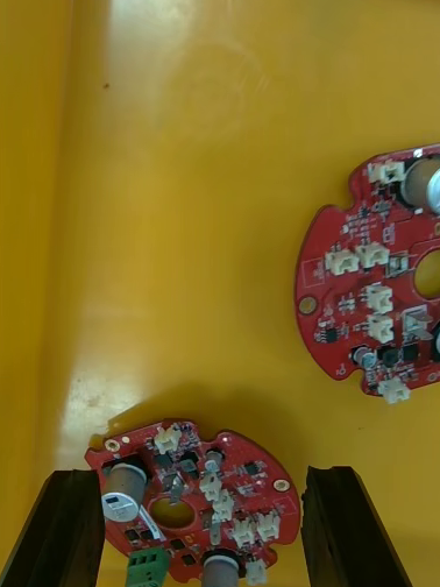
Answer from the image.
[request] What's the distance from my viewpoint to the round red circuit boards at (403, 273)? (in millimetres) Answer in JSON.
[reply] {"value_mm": 162}
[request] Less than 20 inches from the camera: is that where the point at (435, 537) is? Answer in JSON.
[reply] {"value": true}
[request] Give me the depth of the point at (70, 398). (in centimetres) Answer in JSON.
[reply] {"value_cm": 18.4}
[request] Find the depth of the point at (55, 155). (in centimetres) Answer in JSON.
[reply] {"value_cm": 14.8}
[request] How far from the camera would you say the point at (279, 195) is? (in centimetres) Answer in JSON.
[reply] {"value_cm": 15.9}
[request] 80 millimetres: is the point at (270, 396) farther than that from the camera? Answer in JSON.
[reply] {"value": true}
